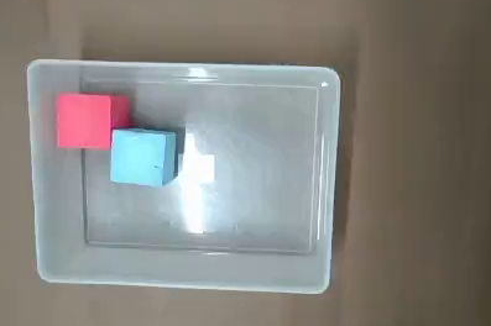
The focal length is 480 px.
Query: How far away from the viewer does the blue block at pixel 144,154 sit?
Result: Approximately 54.3 centimetres.
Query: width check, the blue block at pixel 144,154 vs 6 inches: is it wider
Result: no
